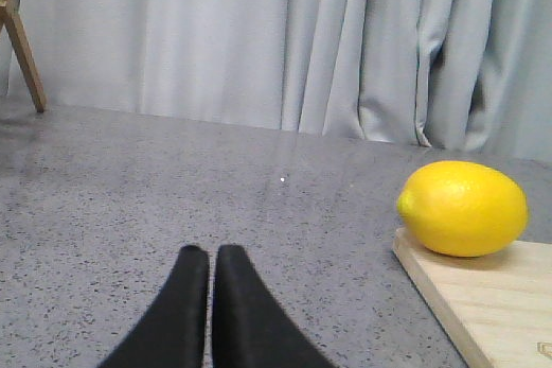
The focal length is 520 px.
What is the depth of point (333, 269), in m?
0.36
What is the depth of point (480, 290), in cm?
32.1
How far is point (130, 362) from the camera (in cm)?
7.0
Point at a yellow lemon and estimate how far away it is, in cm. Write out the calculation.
Position in the image: (465, 210)
Edge pixels: (462, 161), (462, 256)
Apparent span = 256 - 161 = 95 px
True span: about 6.2 cm
Distance from the camera = focal length * true span / apparent span = 520 * 6.2 / 95 = 33.9 cm
